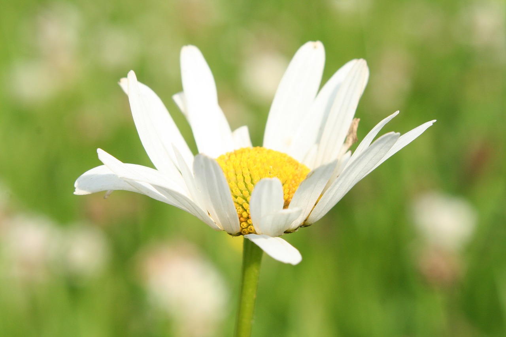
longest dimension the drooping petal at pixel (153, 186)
1.8 cm
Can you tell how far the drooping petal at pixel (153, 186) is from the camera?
10.6 cm
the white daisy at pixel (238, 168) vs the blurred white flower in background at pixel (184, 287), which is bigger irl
the white daisy
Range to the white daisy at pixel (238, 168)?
11.7 cm
